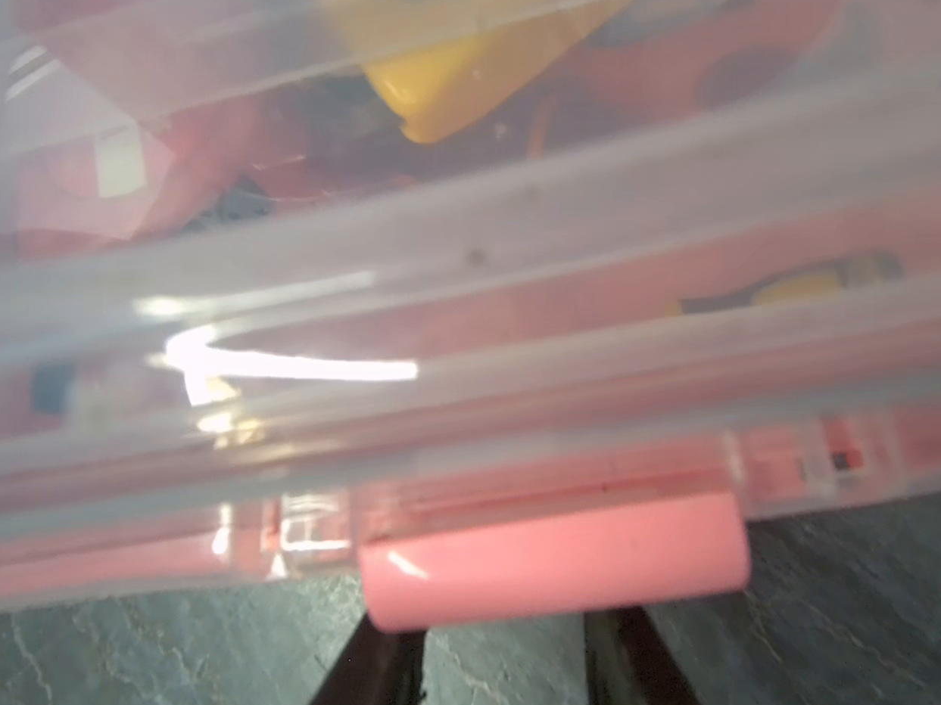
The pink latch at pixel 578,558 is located 0.043 m from the end effector's fingertips.
